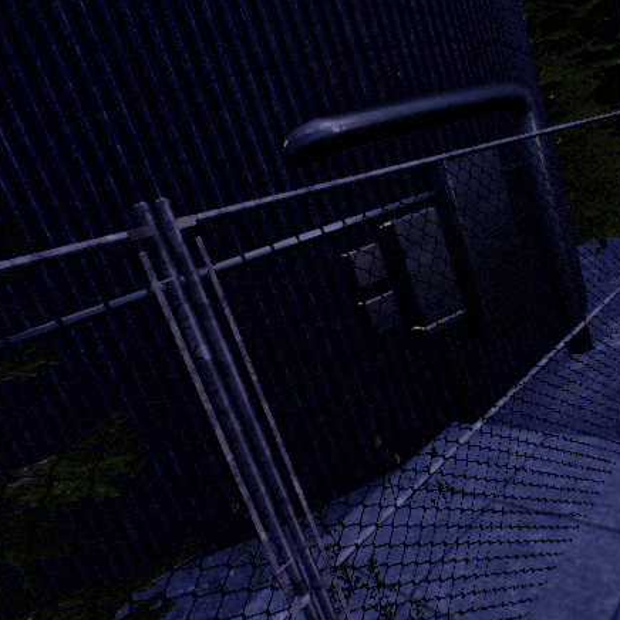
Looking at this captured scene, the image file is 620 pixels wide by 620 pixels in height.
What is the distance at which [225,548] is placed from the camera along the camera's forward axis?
5041 millimetres

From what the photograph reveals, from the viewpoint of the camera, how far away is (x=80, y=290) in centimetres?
465

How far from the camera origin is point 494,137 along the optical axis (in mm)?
6443

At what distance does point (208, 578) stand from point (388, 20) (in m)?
6.52

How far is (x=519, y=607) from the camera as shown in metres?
2.86

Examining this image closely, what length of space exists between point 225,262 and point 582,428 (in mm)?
4282

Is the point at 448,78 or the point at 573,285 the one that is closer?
the point at 448,78

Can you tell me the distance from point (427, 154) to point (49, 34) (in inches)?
159

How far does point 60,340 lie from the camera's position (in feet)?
15.3

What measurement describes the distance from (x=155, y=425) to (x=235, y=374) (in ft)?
11.5

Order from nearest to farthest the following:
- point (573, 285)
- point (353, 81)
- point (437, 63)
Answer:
point (353, 81)
point (437, 63)
point (573, 285)

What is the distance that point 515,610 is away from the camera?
2.85 m

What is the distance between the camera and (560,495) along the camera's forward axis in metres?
3.74

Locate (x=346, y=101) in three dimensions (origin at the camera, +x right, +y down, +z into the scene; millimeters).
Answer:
(416, -2289, 5194)

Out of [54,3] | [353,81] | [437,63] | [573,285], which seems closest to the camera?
[54,3]

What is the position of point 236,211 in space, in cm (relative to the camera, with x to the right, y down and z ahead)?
(-29, -39, 186)

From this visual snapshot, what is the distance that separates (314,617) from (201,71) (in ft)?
15.5

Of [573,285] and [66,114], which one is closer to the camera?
[66,114]

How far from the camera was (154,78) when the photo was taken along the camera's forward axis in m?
4.59

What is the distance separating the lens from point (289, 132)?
16.2 feet

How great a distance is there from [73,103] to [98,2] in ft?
3.07

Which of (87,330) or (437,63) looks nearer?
(87,330)

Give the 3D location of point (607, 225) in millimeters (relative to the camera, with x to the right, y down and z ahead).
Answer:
(7860, -2194, 11776)
